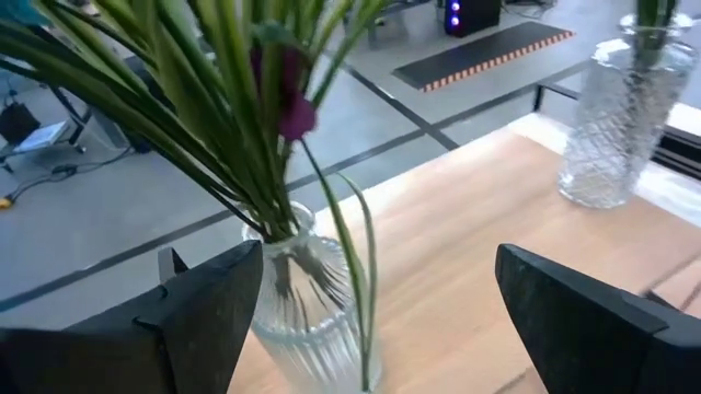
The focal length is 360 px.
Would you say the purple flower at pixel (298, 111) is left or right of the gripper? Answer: The answer is left.
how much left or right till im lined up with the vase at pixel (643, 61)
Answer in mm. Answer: I'd say 166 mm right.
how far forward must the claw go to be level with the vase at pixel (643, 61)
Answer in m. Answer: 0.133 m from the fingertips.
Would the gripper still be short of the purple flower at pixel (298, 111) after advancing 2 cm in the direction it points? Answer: No.
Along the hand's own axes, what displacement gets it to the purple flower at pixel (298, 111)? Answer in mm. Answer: You'd move 26 mm left, 44 mm up and 9 mm forward.
